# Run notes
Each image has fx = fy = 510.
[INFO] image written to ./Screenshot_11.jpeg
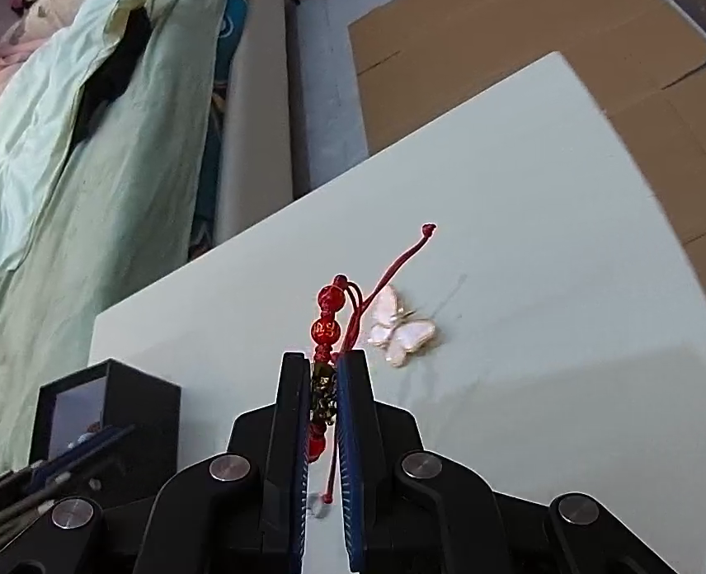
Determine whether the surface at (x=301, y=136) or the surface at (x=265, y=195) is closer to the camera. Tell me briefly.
Closer: the surface at (x=265, y=195)

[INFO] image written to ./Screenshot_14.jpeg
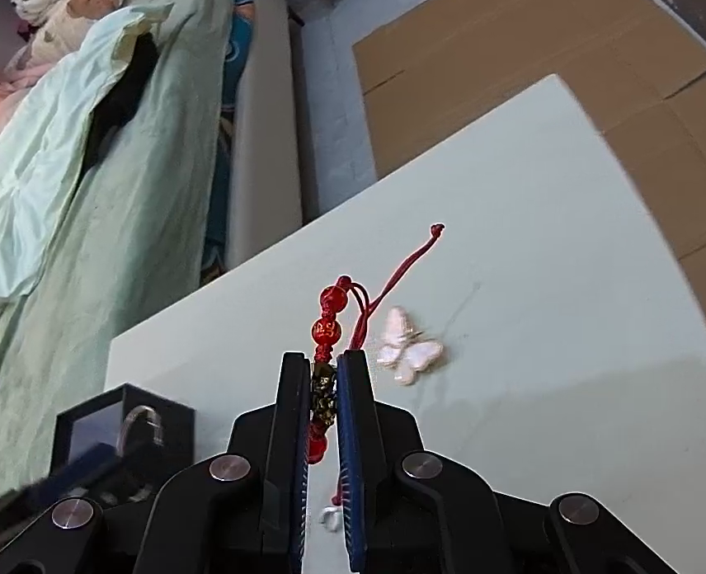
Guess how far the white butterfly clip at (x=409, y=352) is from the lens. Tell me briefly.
Depth: 9.9 inches.

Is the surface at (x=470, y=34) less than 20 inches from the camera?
no

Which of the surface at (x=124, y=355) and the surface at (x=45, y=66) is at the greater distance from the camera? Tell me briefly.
The surface at (x=45, y=66), it's more distant.

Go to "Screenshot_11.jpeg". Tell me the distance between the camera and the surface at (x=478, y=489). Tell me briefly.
Its depth is about 2.9 inches.

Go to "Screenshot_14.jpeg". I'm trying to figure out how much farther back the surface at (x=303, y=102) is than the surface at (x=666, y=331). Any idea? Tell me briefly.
44.5 inches, approximately.

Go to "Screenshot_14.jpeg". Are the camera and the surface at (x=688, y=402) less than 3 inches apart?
no

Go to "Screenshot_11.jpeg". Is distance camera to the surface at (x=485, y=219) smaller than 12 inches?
yes

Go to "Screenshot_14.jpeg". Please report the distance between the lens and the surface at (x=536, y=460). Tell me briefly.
Somewhere near 7.6 inches.

